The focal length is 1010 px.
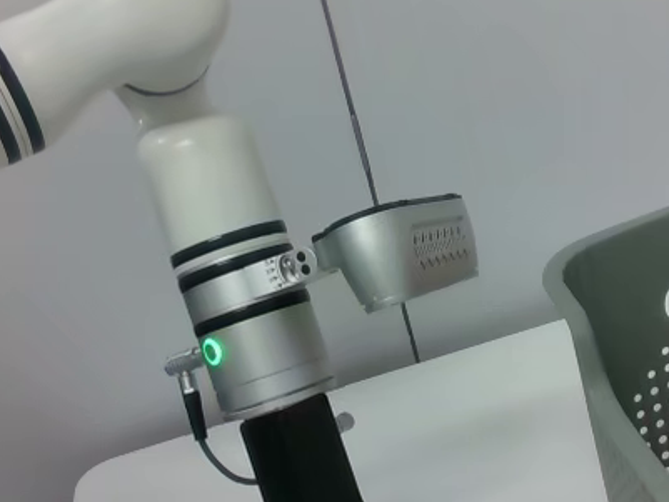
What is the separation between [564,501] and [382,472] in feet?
0.437

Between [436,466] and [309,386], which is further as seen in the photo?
[436,466]

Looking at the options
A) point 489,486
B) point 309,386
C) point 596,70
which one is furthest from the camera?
point 596,70

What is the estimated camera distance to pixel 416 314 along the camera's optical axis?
832 mm

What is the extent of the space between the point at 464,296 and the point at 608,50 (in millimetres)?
222

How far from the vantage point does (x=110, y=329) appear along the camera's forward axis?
806mm

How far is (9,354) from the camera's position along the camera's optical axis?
805 mm

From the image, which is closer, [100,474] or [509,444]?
[509,444]

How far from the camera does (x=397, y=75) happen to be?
0.753 m

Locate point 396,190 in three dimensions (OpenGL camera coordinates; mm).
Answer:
(48, 47, -788)

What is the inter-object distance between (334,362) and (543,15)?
0.322m

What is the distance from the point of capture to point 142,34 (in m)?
0.440

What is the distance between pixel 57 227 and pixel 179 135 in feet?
1.095

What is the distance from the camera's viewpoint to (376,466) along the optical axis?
2.316 feet

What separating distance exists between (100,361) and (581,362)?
0.476 m

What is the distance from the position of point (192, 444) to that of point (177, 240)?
373mm

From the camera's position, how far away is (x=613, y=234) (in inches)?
20.10

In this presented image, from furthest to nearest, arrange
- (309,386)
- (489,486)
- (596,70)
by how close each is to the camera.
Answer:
(596,70) → (489,486) → (309,386)

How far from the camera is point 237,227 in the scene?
46.0 centimetres

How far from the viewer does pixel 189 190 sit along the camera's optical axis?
1.519 ft

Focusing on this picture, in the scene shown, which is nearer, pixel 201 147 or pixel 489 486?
pixel 201 147

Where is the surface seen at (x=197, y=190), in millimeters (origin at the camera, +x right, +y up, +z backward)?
(-62, 27, -462)

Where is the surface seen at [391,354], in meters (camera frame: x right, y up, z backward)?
(0.048, -0.087, -0.844)
